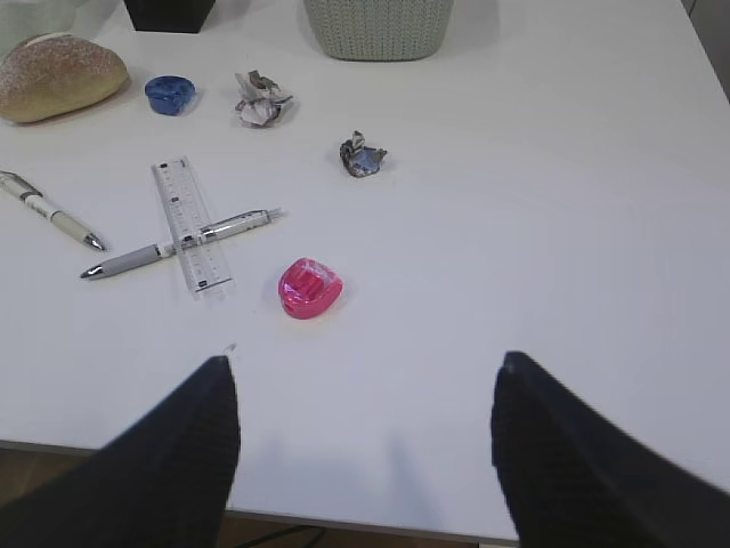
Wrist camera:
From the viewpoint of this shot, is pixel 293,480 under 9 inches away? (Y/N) N
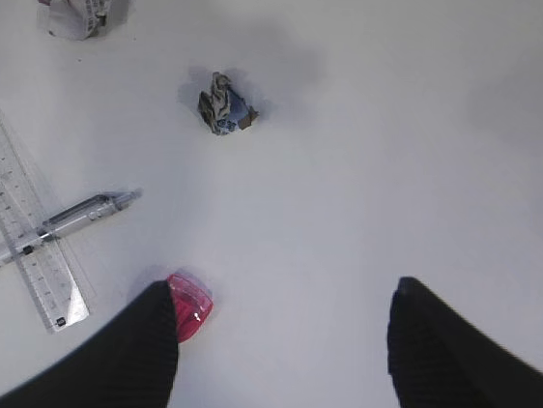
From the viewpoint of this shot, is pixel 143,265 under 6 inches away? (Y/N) N
